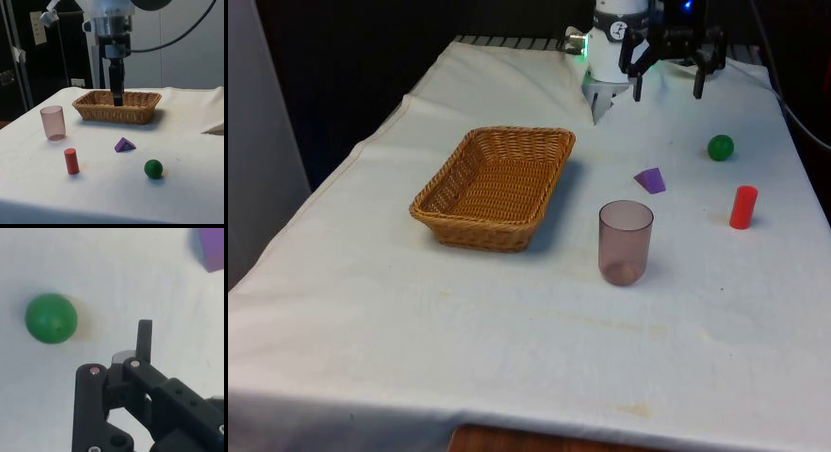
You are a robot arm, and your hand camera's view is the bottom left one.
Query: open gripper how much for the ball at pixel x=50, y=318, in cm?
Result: 4 cm.
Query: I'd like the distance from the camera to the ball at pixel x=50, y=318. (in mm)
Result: 367 mm.
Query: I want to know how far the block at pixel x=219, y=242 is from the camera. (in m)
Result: 0.33 m.
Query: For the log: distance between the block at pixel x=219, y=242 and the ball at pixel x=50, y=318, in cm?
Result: 15 cm.
